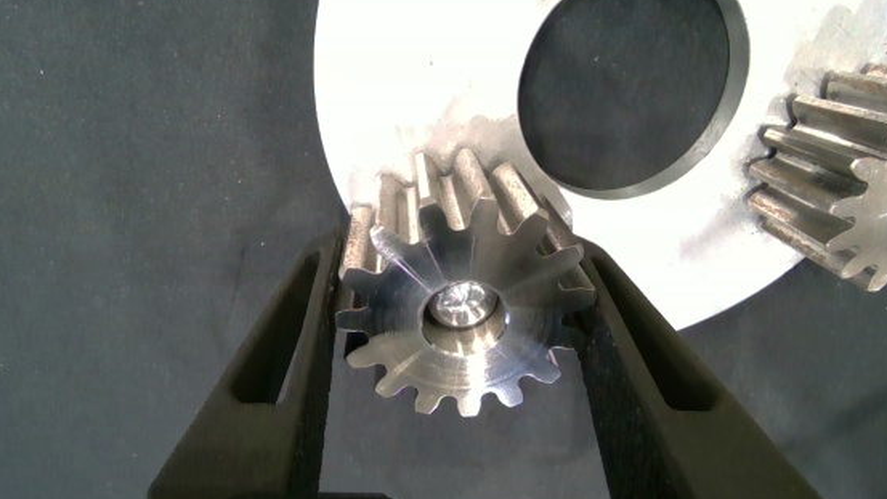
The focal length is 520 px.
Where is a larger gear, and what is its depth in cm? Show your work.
Location: (459, 305)
Edge pixels: (460, 413), (471, 153)
Apparent size = √((471 - 460)² + (413 - 153)²) = 260 px
Actual size ≈ 5.6 cm
Distance from the camera = focal length · actual size / apparent size = 520 · 5.6 / 260 = 11.2 cm
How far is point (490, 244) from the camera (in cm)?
9.7
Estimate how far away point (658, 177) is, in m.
0.129
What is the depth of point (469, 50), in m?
0.111
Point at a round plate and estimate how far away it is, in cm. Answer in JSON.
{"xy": [408, 89], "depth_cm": 11.4}
